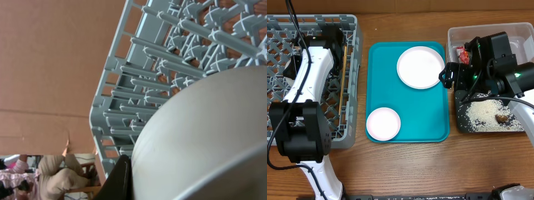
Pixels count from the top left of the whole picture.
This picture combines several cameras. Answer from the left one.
How far does the camera sit from the surface at (72, 183)? In centimeters, please. Digits only.
Answer: 152
How much farther than the surface at (244, 39) is the surface at (47, 160) from the camera? In centimeters, please. Digits only.
Answer: 152
I want to know how far the surface at (70, 118) is from the camera. In centimeters, please. Digits only.
Answer: 52
What distance separates the surface at (196, 136) from the camera? In centimeters, please. Digits only.
Answer: 6
